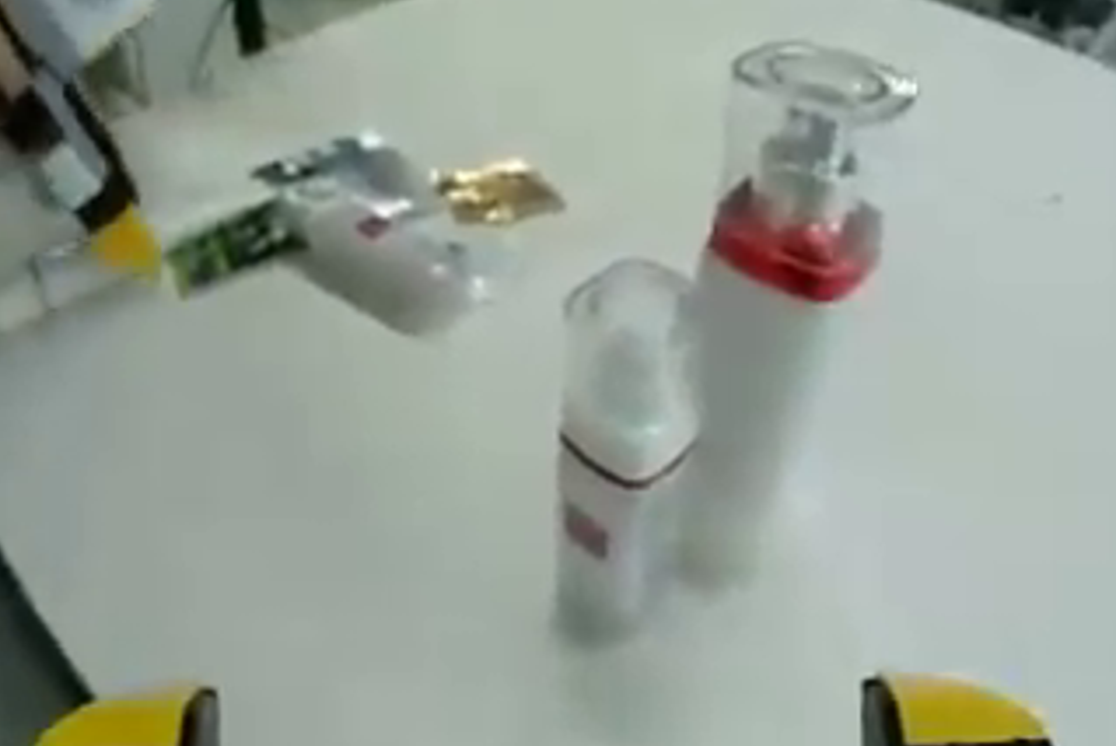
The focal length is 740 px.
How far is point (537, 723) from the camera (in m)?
0.209
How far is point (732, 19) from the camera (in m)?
0.716
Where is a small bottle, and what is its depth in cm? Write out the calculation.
Location: (627, 401)
Edges: (560, 446), (689, 450)
Apparent span = sqrt((689 - 560)^2 + (450 - 446)^2) = 129 px
Physical span: about 3.1 cm
Distance = focal length * physical span / apparent span = 740 * 3.1 / 129 = 17.8 cm
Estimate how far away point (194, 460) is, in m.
0.286
